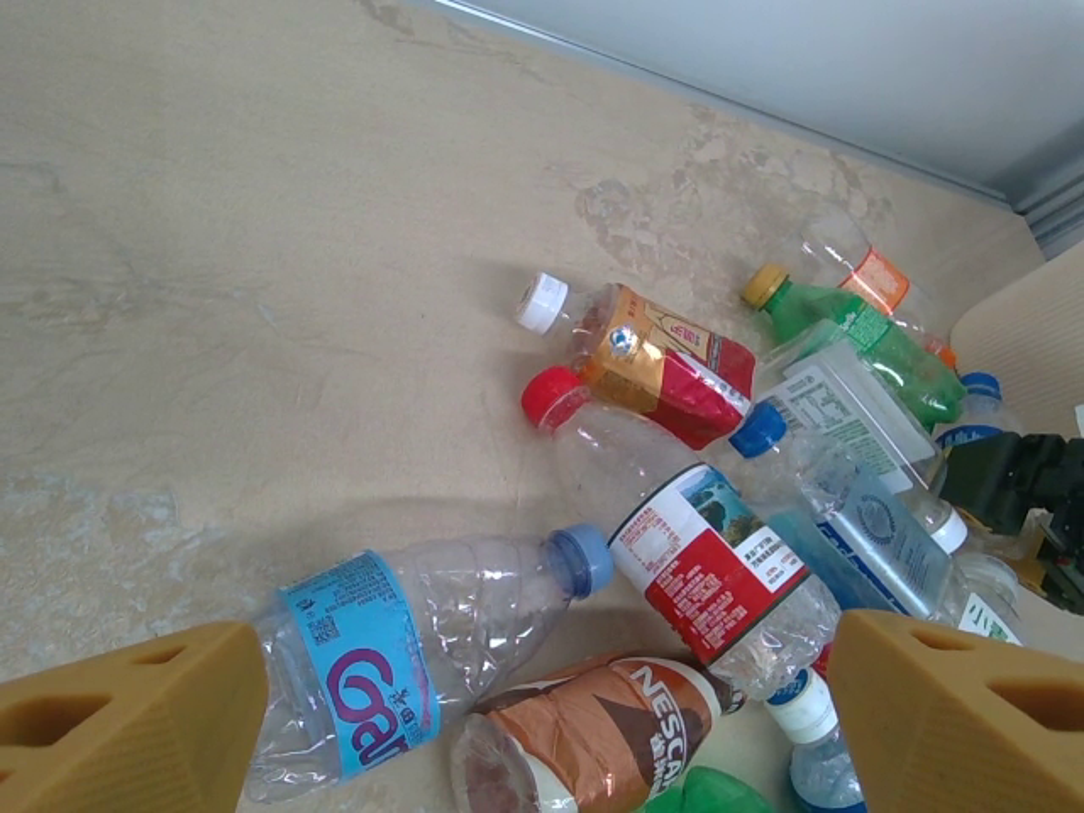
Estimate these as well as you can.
1. Quick question, how long is the blue label seen at <351, 610>? A rough figure will do.
about 68 mm
2. Could you tell me whether the blue label seen at <351, 610> would fit into a gap 60 mm wide?
yes
3. Looking at this photo, what's the depth of the blue label seen at <351, 610>? A rough figure will do.
about 227 mm
